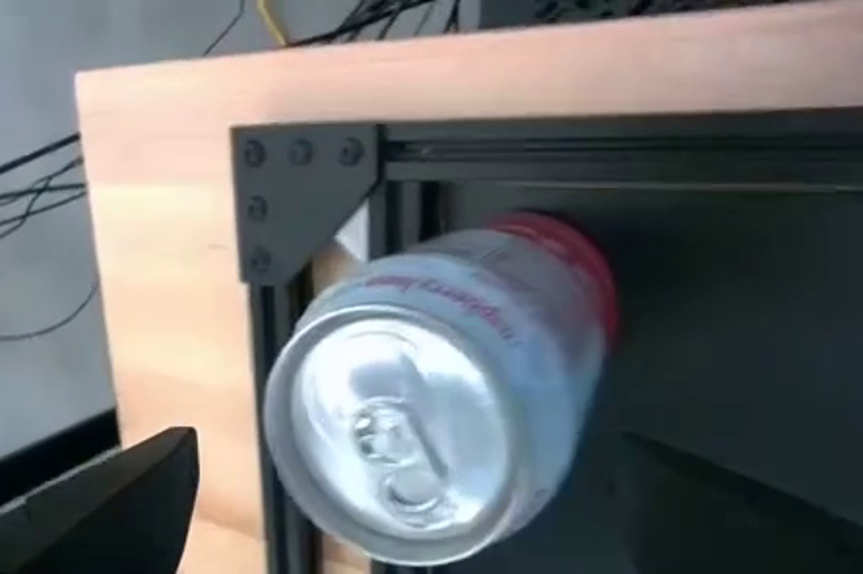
From where the picture was taken, the soda can at (437, 371) is about 4 inches away.
In the wrist camera frame, the gripper points at the soda can at (437, 371) by going up.
